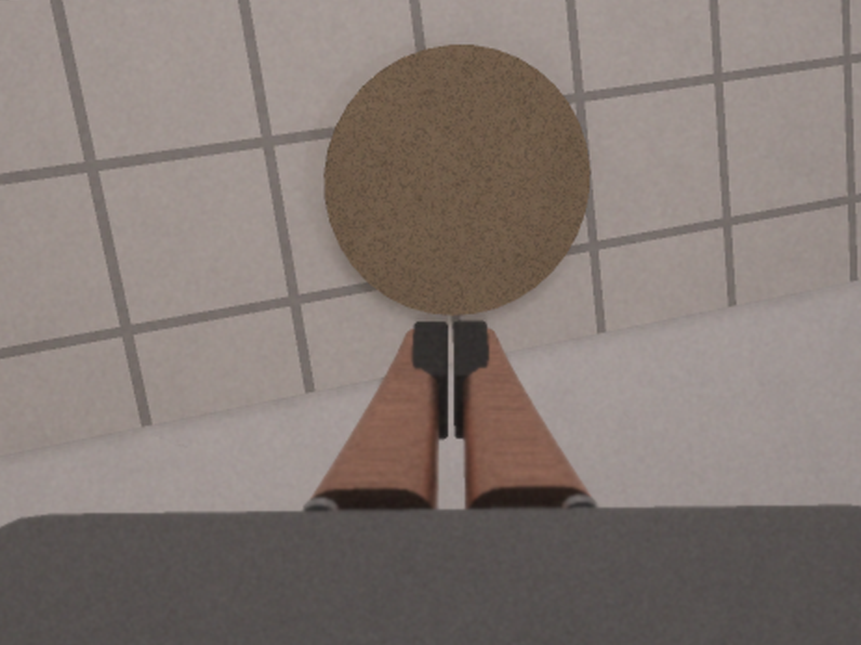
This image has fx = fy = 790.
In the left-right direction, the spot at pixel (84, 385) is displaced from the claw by 0.12 m left.
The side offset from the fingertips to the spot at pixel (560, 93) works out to 0.04 m right.
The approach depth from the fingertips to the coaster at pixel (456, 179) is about 0.12 m.
